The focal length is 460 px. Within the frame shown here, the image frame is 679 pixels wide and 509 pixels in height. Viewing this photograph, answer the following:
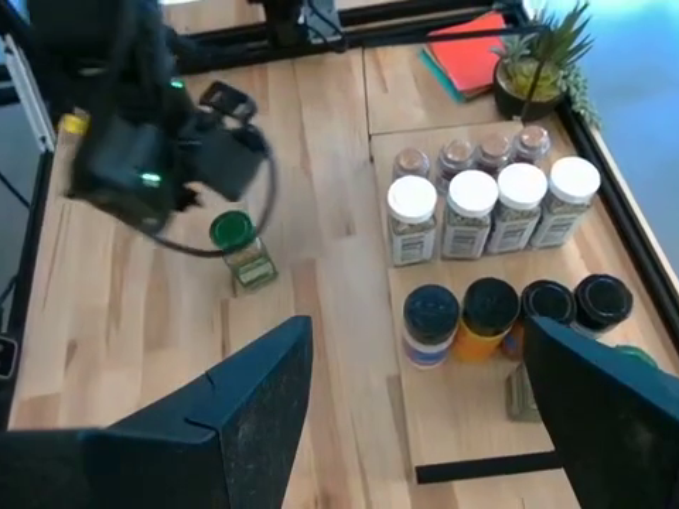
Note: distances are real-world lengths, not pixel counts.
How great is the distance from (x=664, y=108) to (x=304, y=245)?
1.741 m

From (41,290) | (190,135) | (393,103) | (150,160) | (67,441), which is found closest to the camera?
(67,441)

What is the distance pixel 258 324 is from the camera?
1.766 feet

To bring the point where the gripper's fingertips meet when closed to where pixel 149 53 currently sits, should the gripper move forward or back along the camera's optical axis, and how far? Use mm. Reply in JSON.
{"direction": "forward", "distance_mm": 212}

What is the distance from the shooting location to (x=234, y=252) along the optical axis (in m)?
0.495

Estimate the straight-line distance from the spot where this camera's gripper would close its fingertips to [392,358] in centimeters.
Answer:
40.8

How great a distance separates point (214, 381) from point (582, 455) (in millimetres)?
65

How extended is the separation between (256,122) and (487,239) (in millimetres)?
394

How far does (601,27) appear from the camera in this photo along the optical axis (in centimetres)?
187.4

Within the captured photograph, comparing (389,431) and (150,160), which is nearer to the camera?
(150,160)

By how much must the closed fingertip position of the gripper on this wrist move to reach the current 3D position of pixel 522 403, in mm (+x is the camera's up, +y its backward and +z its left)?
(-106, -262, -133)

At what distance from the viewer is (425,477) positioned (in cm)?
42.5

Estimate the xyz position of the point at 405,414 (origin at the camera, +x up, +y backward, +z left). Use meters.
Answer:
(-0.168, -0.473, -0.069)

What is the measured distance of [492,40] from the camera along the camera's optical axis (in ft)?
2.233

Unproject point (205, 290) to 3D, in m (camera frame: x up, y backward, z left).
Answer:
(-0.044, -0.567, 0.160)

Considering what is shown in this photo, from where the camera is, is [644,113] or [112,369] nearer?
[112,369]

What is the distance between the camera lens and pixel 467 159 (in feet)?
1.598

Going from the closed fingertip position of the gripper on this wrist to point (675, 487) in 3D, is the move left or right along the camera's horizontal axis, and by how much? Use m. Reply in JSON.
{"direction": "right", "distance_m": 0.024}

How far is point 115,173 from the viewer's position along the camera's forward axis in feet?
1.087

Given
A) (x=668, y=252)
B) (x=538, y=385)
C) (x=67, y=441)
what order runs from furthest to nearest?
(x=668, y=252) → (x=538, y=385) → (x=67, y=441)

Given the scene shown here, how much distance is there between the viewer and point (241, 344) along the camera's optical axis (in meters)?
0.530

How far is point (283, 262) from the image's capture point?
1.881ft

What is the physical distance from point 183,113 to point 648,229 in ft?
1.736

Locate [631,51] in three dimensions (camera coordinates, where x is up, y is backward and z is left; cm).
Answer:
(84.1, -178.9, -120.7)

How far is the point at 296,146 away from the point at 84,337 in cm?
35.9

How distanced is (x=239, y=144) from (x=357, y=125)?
0.272 m

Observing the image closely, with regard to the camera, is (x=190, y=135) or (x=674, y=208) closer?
(x=190, y=135)
